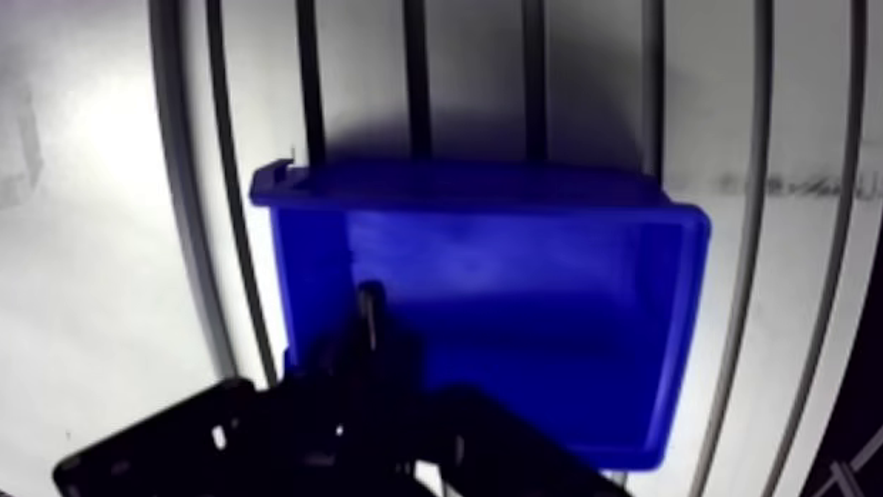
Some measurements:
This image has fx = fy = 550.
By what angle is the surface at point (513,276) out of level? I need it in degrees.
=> 1
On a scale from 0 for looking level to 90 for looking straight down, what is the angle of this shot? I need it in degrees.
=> 68
